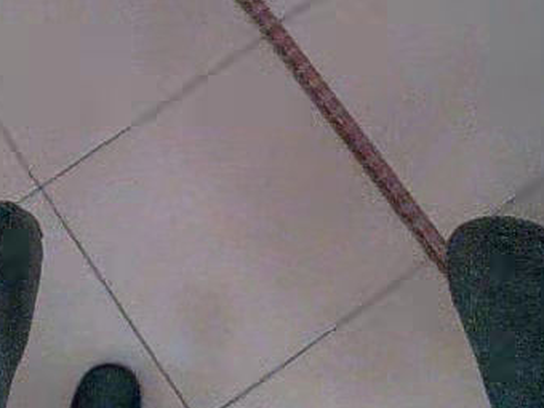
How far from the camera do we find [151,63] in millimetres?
682

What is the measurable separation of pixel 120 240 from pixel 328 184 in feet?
0.740

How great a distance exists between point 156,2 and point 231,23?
86 mm

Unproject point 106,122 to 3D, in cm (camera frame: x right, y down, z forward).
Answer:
(-17.8, -8.8, 66.8)

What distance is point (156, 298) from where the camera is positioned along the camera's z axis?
25.59 inches

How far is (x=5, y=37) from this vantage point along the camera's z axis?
665 mm

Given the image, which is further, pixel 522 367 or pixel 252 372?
pixel 252 372

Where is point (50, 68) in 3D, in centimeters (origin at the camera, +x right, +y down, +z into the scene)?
(-24.1, -14.9, 66.8)

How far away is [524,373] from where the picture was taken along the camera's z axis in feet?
0.283

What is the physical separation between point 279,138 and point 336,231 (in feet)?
0.376

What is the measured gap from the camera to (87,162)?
0.660m

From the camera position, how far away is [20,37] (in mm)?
667

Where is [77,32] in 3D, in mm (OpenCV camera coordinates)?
(-213, -188, 676)

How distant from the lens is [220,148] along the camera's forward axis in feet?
2.228

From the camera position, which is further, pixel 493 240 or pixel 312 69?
pixel 312 69

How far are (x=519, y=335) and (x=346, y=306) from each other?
59.8cm

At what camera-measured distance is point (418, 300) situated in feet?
2.261

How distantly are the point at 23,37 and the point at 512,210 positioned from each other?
1.839ft

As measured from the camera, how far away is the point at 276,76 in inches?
27.52

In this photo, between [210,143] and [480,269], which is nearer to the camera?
[480,269]

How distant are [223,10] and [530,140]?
1.193ft
